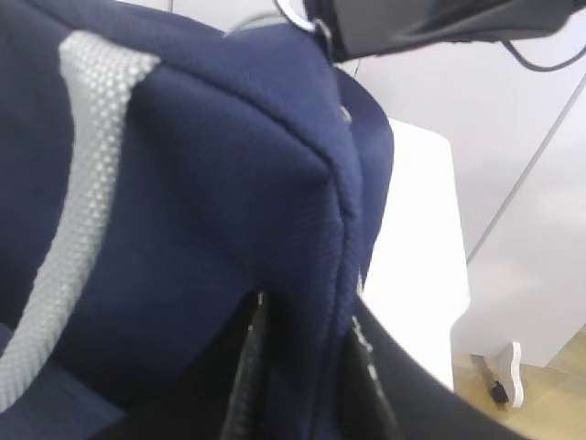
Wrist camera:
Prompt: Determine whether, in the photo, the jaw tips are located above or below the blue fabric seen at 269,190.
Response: The jaw tips appear below the blue fabric seen at 269,190 in the photo.

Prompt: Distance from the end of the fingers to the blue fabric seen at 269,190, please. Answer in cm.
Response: The blue fabric seen at 269,190 lies roughly 4.0 centimetres from the fingertips.

